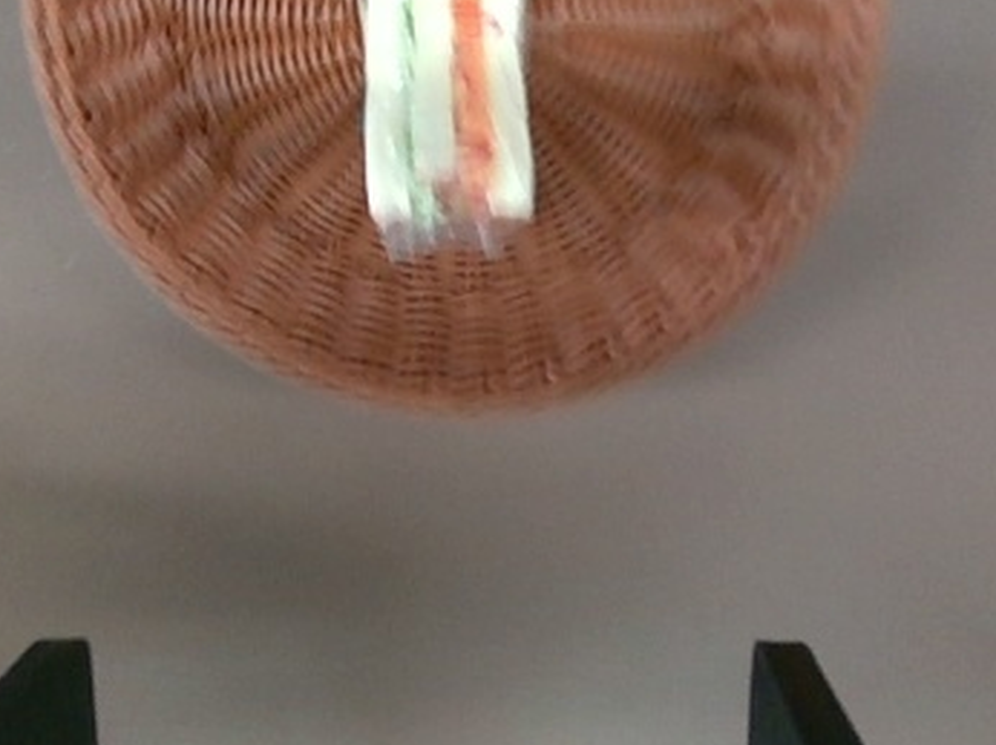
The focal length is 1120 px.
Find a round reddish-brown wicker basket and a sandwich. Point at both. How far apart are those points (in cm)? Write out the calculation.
Round reddish-brown wicker basket: pixel (721, 168), depth ~ 42.8 cm
Sandwich: pixel (447, 27), depth ~ 34.4 cm
Offset in the image plane ~ 10.5 cm
Depth offset = 42.8 - 34.4 = 8.4 cm
Total distance = sqrt(offset in the image plane**2 + depth offset**2) = sqrt(10.5**2 + 8.4**2) = 13.4 cm
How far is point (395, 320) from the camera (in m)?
0.449
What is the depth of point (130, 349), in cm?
48.7
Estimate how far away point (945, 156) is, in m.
0.443
